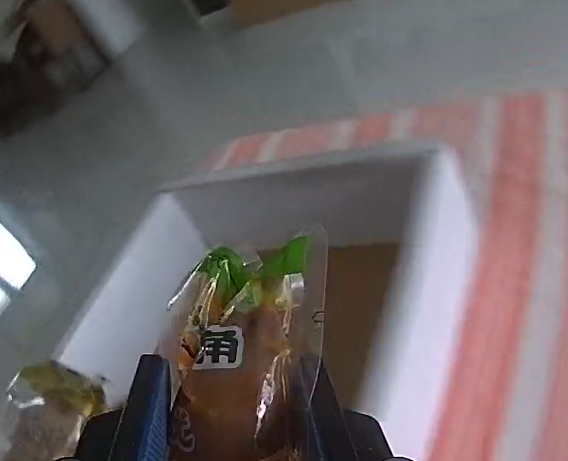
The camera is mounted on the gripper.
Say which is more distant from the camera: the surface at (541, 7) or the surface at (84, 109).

the surface at (84, 109)

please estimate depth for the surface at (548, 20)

approx. 166 cm

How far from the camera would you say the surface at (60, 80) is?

approx. 405 cm

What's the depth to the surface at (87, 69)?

approx. 411 cm

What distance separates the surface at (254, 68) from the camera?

approx. 257 cm

